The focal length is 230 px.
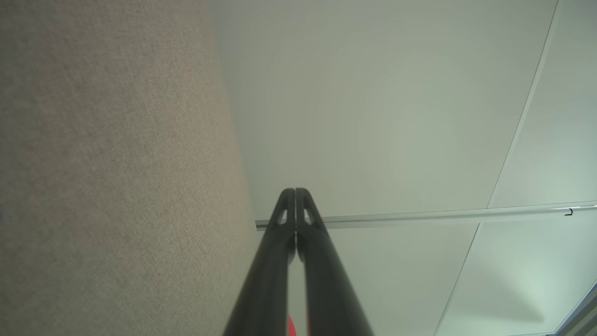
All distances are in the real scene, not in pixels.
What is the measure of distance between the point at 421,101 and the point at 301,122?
398 millimetres

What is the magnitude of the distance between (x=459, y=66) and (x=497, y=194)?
0.534 metres

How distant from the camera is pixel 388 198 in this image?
92.9 cm

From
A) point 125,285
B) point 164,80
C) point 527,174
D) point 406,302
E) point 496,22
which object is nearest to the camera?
point 125,285

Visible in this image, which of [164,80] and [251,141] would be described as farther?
[251,141]

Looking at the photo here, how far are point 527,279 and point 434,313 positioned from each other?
19.21 inches

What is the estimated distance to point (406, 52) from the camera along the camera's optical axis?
673mm

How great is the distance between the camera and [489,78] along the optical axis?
680mm

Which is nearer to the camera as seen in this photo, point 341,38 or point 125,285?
point 125,285

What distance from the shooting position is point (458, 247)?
1012 millimetres

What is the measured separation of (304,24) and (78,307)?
0.744m

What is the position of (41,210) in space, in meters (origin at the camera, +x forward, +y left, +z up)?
(0.119, 0.140, -0.018)

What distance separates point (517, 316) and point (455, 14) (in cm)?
151.6

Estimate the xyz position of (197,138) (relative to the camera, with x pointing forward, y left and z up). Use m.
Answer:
(0.286, 0.125, 0.050)

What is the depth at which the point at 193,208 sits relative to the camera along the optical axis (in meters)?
0.265

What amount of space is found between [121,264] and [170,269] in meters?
0.059

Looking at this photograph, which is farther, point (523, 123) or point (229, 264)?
point (523, 123)

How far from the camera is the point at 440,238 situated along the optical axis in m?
0.991

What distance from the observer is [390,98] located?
0.740 m

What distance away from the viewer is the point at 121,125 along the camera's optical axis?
6.73 inches

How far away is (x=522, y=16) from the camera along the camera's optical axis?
0.598 metres

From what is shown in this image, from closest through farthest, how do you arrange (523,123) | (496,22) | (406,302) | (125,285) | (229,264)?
1. (125,285)
2. (229,264)
3. (496,22)
4. (523,123)
5. (406,302)

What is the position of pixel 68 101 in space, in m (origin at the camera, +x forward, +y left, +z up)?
(0.133, 0.139, 0.047)
